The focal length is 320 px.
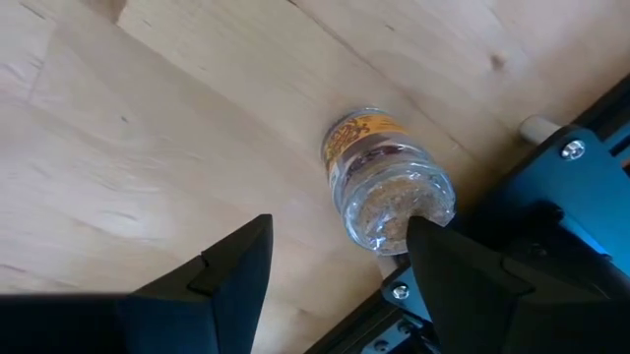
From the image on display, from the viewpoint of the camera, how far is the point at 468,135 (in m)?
0.157

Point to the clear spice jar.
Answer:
[387,182]

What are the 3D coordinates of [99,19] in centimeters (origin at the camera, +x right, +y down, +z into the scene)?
(-7.7, -5.6, 11.4)

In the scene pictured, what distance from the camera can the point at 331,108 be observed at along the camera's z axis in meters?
0.142

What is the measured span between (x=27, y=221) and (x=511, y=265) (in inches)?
7.89

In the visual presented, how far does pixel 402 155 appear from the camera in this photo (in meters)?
0.112

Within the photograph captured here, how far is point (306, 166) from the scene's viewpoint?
156 mm

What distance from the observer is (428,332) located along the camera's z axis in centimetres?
19.2

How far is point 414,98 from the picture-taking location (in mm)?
144

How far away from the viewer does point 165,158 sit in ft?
0.476

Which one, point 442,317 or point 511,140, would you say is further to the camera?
point 511,140

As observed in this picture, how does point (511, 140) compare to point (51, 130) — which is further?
point (511, 140)

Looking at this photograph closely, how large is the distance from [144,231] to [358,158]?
4.69 inches

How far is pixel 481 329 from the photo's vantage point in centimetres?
6.8

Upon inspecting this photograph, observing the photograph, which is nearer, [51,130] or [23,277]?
[51,130]

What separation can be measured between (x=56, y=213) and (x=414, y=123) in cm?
17.7

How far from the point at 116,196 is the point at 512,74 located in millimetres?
192

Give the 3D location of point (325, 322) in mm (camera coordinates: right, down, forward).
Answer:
(8, 102, 223)
